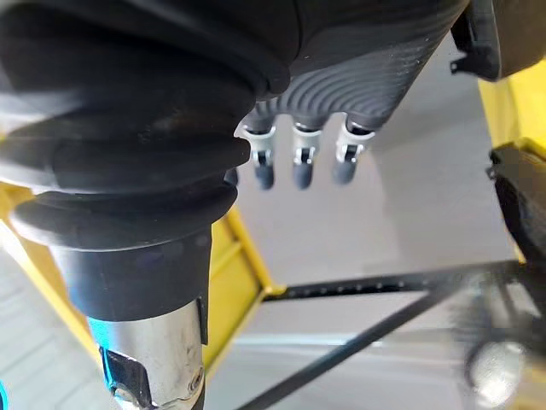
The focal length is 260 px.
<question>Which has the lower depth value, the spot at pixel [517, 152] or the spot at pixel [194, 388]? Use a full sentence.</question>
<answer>Comparing the spot at pixel [517, 152] with the spot at pixel [194, 388], the nearer to the camera is the spot at pixel [194, 388].</answer>
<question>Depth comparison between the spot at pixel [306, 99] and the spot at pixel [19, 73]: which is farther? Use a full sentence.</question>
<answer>When the spot at pixel [306, 99] and the spot at pixel [19, 73] are compared by camera distance, the farther is the spot at pixel [306, 99].</answer>
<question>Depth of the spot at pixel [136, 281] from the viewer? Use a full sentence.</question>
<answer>The distance from the camera to the spot at pixel [136, 281] is 7.5 cm.</answer>
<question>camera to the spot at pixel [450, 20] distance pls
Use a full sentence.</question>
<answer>The z-distance from the camera to the spot at pixel [450, 20] is 6.9 cm.</answer>
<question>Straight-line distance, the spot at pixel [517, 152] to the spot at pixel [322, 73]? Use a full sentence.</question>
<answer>In the real scene, the spot at pixel [517, 152] and the spot at pixel [322, 73] are separated by 19.1 cm, point to point.</answer>
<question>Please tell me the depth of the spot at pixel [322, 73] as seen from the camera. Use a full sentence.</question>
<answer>Relative to the camera, the spot at pixel [322, 73] sits at a depth of 7.9 cm.</answer>
